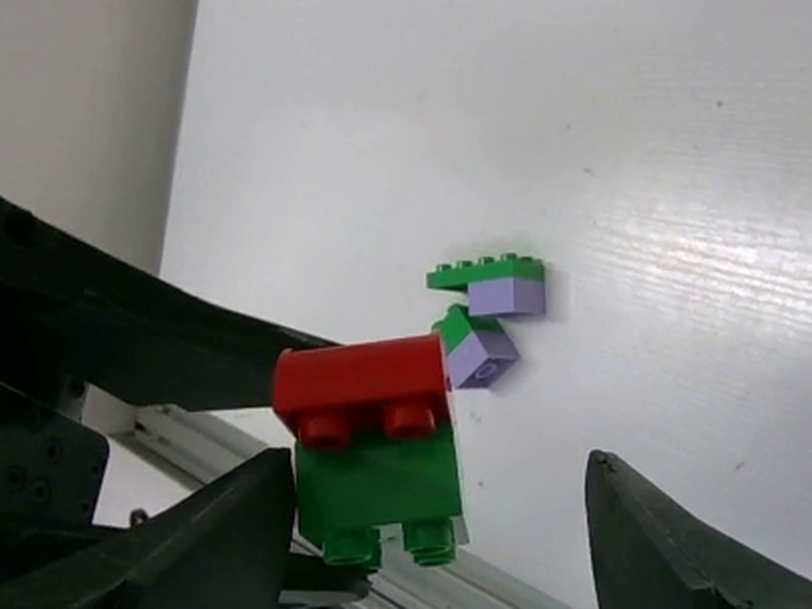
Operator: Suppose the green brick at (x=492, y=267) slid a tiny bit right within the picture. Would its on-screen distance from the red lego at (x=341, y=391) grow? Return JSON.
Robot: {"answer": "yes"}
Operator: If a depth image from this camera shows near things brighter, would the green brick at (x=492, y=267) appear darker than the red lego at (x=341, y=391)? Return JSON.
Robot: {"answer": "yes"}
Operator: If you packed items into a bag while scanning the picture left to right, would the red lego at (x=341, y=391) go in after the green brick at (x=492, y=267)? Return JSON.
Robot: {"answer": "no"}
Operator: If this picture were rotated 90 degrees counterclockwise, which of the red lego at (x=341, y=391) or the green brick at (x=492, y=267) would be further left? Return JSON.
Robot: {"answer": "the green brick"}
